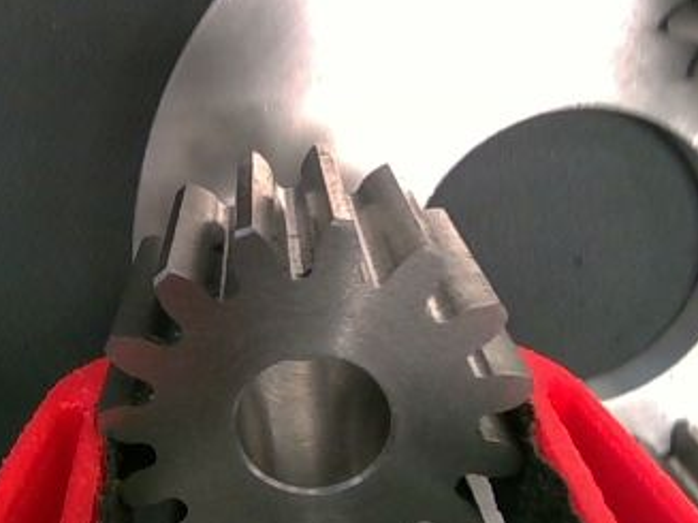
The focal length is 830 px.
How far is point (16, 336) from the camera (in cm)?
14.0
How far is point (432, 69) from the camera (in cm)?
12.1
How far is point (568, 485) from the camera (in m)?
0.072
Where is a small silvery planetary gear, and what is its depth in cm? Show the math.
Location: (314, 306)
Opposite edges: (107, 349), (527, 394)
Span in pixels = √((527 − 107)² + (394 − 349)²) = 422 px
Real span ≈ 4.0 cm
Distance = focal length × real span ÷ span in pixels = 830 × 4.0 ÷ 422 = 7.9 cm
